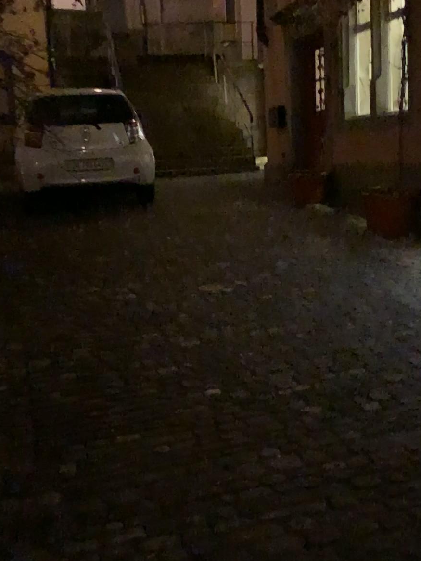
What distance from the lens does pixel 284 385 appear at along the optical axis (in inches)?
142

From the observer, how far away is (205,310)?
4.83 meters

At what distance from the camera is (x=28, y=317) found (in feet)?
16.0

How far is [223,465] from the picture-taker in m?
2.90

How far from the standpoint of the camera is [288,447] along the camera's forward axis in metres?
3.00

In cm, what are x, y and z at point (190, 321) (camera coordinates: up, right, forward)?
(-25, -12, 465)

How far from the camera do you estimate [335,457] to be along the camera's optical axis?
9.44 ft

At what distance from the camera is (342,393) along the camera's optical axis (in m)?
3.47

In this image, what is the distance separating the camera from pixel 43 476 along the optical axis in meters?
2.93

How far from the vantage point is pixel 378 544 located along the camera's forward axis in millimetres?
2303
